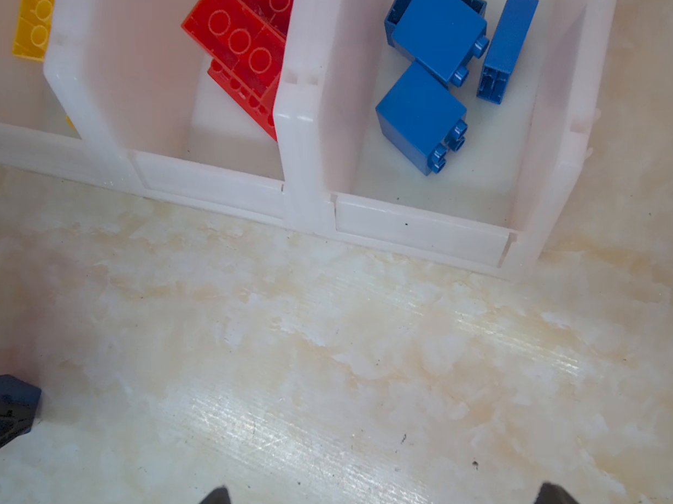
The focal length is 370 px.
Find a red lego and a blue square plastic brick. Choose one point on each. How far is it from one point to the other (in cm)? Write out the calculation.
Red lego: pixel (228, 29), depth ~ 20.2 cm
Blue square plastic brick: pixel (421, 113), depth ~ 19.6 cm
Difference across the image ~ 11.5 cm
Depth difference = 20.2 - 19.6 = 0.6 cm
Straight-line distance = sqrt(difference across the image**2 + depth difference**2) = sqrt(11.5**2 + 0.6**2) = 11.5 cm
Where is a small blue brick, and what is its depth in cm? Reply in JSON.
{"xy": [516, 18], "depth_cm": 19.0}
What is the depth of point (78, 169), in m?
0.225
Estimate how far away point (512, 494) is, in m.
0.222
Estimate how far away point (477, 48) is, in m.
0.189
